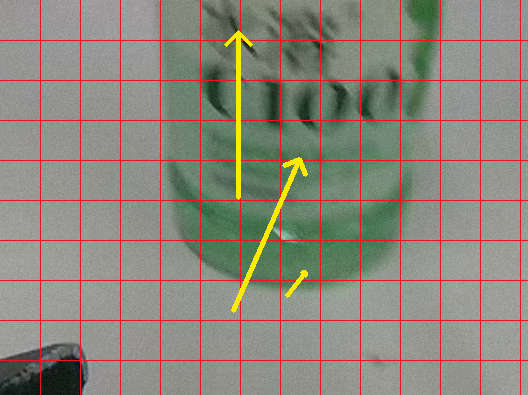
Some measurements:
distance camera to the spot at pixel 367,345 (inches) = 7.2
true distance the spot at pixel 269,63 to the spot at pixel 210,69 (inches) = 0.5
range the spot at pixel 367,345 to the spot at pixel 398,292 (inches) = 0.8
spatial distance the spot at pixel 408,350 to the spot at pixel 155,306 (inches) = 2.4
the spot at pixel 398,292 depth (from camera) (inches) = 7.7
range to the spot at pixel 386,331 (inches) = 7.3
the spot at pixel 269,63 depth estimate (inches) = 6.3
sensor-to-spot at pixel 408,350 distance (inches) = 7.2
